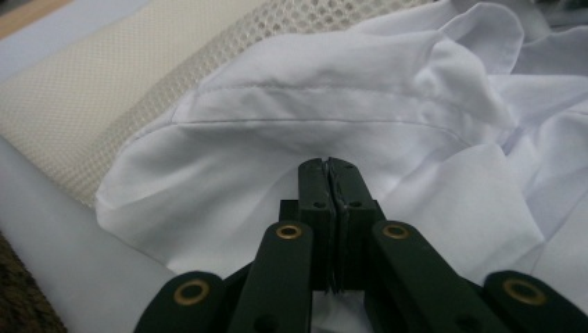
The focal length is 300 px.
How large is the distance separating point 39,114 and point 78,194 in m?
0.083

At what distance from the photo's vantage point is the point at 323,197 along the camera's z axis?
0.082 meters

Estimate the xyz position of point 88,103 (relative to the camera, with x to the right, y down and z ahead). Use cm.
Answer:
(-15.1, -4.6, 21.9)

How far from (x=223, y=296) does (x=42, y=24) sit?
35.6 cm

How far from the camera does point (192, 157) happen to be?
0.101 m

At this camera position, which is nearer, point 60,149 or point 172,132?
point 172,132

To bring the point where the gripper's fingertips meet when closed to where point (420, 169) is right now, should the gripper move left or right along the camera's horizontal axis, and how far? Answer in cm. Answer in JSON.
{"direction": "right", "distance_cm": 3.7}

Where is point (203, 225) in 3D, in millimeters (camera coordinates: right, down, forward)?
(-33, 21, 110)

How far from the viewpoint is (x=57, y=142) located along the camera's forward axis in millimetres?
203

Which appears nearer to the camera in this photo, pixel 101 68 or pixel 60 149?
pixel 60 149

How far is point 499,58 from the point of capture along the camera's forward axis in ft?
0.446

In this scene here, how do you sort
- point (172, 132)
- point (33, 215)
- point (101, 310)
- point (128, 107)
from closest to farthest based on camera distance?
point (172, 132) → point (101, 310) → point (33, 215) → point (128, 107)

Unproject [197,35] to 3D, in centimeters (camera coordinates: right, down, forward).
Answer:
(-8.2, -11.1, 25.3)

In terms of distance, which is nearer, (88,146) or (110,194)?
(110,194)

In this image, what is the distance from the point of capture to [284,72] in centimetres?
9.0

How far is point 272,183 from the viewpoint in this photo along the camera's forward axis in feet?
0.352

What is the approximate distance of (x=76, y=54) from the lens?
23.8 centimetres

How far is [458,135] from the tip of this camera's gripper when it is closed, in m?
0.057

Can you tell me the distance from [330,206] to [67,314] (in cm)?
15.2

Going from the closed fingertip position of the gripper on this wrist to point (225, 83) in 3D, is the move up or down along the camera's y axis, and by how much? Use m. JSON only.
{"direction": "up", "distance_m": 0.033}

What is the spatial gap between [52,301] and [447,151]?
19.8 cm

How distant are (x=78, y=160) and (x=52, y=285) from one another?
0.076 meters

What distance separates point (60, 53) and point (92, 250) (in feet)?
0.567

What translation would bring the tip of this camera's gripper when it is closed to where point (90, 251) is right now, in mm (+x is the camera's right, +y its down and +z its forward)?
(-121, 39, 50)

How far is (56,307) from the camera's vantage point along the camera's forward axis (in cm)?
14.9

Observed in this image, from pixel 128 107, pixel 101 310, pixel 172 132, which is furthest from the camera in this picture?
pixel 128 107

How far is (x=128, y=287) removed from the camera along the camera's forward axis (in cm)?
15.2
